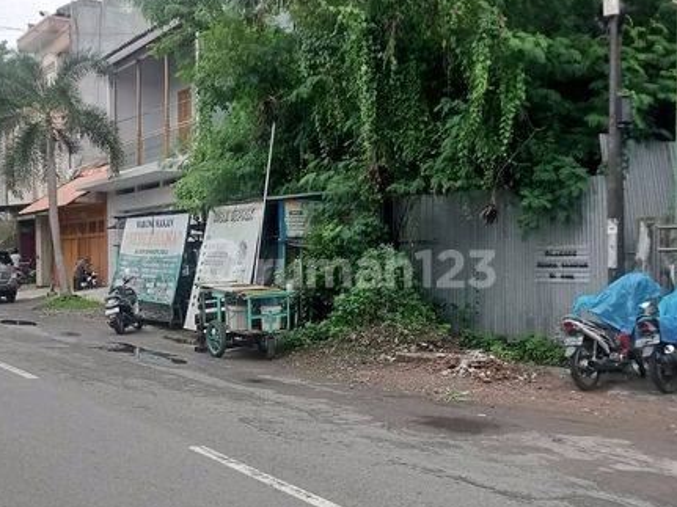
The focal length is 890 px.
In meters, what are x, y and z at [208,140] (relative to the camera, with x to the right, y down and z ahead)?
(-2.60, -2.25, 17.91)

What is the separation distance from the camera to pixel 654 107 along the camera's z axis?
46.8 ft

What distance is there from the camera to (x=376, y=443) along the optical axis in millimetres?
8009

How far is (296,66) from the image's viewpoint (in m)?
15.3

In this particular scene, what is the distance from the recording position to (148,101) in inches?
1232

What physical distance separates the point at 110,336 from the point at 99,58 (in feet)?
38.5

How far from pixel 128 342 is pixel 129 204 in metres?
14.0

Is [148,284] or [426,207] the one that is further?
[148,284]

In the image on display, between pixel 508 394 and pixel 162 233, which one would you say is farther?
pixel 162 233

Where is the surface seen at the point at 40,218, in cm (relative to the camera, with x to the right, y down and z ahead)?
(-1233, -142, 3710)

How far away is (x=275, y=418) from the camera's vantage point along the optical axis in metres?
9.16

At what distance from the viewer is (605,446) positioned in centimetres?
812

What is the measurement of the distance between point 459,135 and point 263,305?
13.4ft

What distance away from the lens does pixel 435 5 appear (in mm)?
12918

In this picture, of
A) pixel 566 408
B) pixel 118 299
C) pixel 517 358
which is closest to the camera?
pixel 566 408

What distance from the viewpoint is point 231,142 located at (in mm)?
17603

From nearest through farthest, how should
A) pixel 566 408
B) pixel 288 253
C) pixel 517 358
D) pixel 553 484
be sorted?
pixel 553 484 < pixel 566 408 < pixel 517 358 < pixel 288 253

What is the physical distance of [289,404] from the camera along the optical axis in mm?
10134

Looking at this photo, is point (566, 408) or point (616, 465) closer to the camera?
point (616, 465)

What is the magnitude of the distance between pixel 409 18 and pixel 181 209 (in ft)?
26.4

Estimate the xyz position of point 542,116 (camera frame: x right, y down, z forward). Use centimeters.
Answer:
(316, -211, 1386)

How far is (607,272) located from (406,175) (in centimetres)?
380

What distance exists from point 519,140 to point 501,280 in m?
2.24
